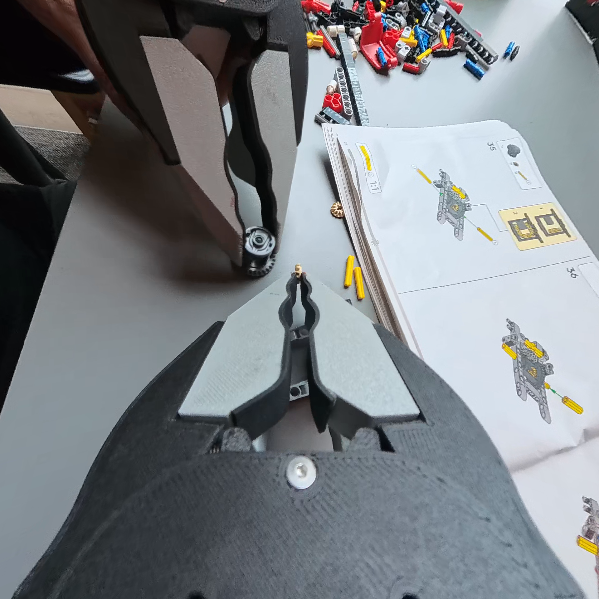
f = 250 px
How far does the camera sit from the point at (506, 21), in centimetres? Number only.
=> 29.6
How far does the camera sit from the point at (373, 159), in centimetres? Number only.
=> 20.1
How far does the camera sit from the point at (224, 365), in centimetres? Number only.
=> 7.8
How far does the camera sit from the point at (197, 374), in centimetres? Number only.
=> 7.5
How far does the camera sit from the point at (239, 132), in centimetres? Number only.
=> 15.3
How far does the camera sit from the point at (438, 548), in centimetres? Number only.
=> 4.1
